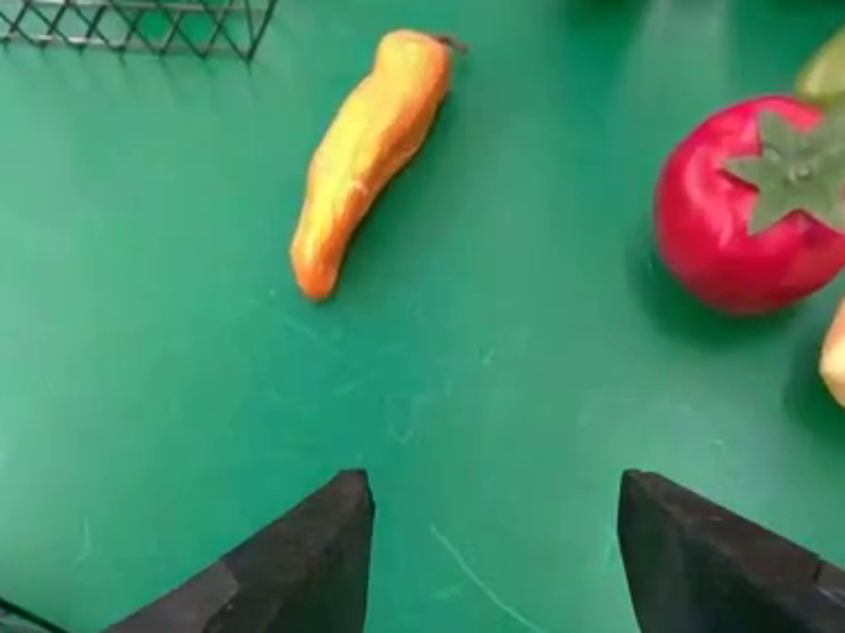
According to the wrist camera, the red tomato located at <746, 270> sits relative to the claw's center line at 1 cm up.
Moving straight along its axis, the tool tip reaches the level of the red tomato located at <746, 270> after 13 cm.
The off-center distance of the red tomato located at <746, 270> from the gripper centerline is 9 cm to the right.
